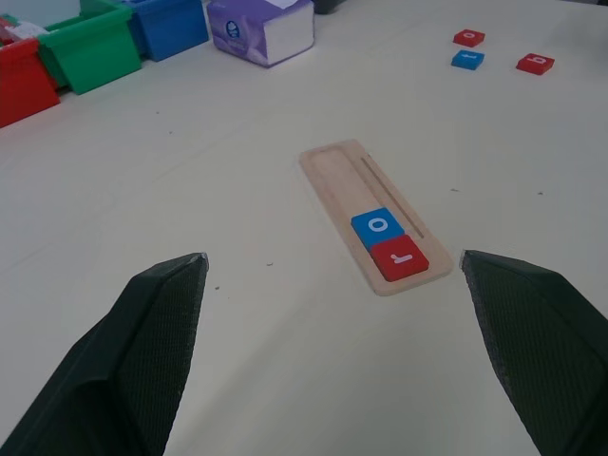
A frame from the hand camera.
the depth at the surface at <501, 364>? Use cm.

8.4 cm.

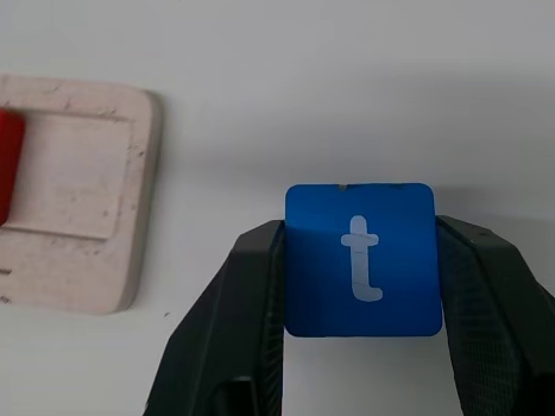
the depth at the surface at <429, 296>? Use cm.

9.0 cm.

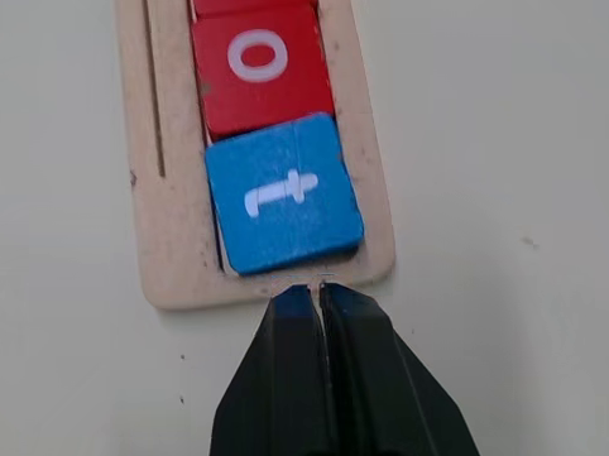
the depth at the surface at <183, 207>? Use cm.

13.1 cm.

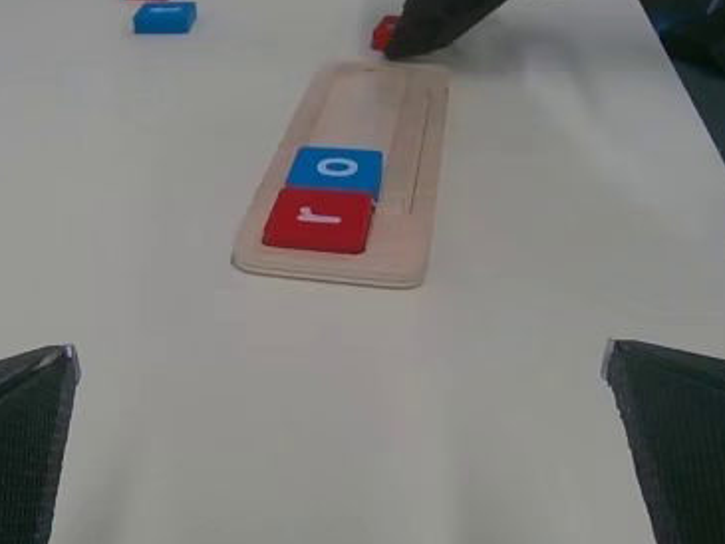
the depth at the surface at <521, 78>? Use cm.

39.1 cm.

